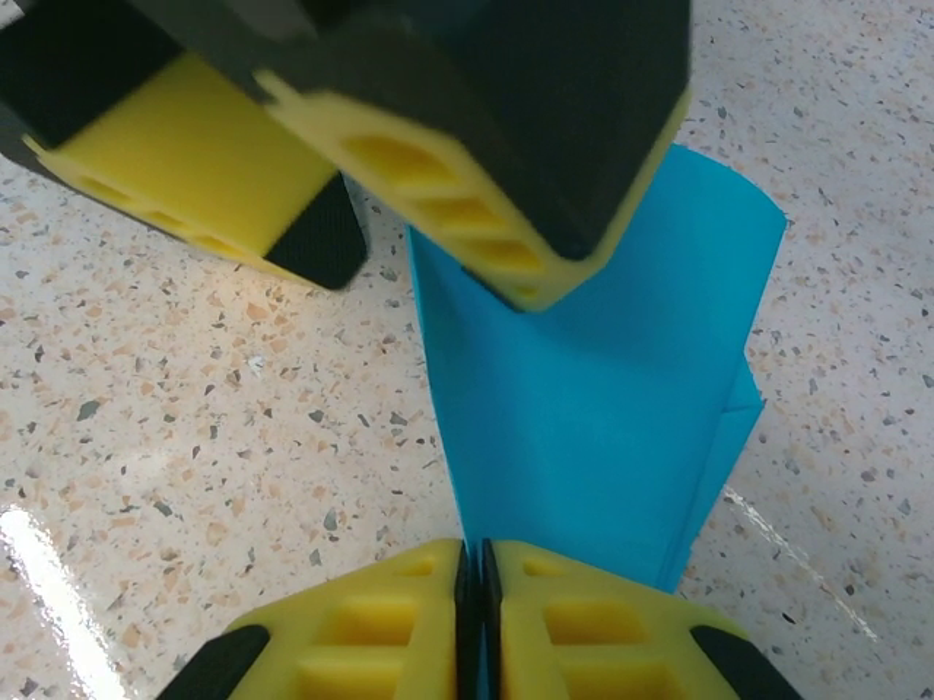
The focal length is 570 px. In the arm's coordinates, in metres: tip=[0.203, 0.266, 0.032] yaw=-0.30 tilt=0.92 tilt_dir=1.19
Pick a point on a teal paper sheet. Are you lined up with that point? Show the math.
Teal paper sheet: at (599, 414)
Going straight down, the gripper lands at: (464, 580)
Error right in the image ≈ 0.031 m
Error up in the image ≈ 0.036 m
Image right, in the arm's axes = (cos(yaw), sin(yaw)) = (cos(-0.30), sin(-0.30)) = (0.955, -0.296)
Image up, in the arm's axes = (-sin(yaw), cos(yaw)) = (0.296, 0.955)
Move = error right × image right + error up × image up = 0.031 × (0.955, -0.296) + 0.036 × (0.296, 0.955) = (0.040, 0.025) m
New position = tip + move = (0.203, 0.266) + (0.040, 0.025) = (0.243, 0.291) m
Distance to move = √(0.040² + 0.025²) = 0.047 m
Lined up (within 0.02 m)? 0.047 ≥ 0.02, so no
